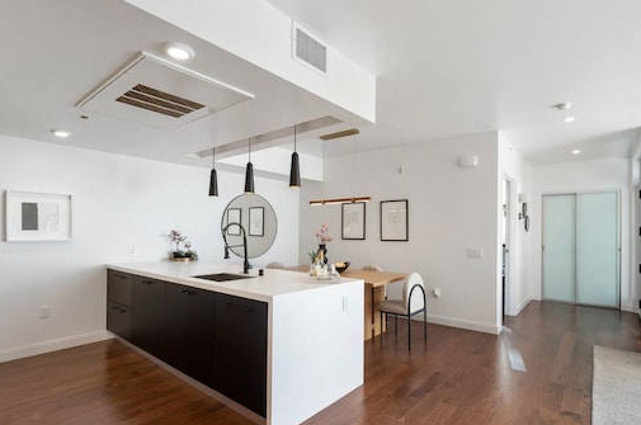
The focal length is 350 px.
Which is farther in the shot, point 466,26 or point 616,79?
point 616,79

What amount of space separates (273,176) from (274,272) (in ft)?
9.09

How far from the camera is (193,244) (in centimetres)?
509

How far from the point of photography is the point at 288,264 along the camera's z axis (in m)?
6.56

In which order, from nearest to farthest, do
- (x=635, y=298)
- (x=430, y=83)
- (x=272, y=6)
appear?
(x=272, y=6)
(x=430, y=83)
(x=635, y=298)

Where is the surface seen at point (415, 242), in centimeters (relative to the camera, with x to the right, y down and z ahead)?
(141, 45, 496)

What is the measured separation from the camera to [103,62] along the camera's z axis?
2073mm

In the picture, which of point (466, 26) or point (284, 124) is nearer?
point (466, 26)

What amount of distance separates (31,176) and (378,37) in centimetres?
381

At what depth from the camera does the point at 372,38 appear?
2.31 metres

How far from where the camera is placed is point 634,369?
295 centimetres

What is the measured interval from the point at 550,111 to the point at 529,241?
11.7 ft

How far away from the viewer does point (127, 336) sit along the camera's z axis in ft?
12.8

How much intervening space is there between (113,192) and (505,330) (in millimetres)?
5221

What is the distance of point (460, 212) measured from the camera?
14.9 ft

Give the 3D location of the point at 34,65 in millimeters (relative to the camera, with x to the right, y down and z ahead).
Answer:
(-1600, -825, 2161)

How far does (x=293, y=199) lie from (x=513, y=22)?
5.04m

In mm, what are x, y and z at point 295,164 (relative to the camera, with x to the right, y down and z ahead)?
(-205, -410, 3057)

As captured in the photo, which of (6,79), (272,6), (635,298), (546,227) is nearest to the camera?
(272,6)

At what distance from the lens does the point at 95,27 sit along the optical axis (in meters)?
1.70

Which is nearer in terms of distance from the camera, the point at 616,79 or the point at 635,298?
the point at 616,79

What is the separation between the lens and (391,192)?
17.3 feet

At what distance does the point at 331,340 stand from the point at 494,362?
1.85m
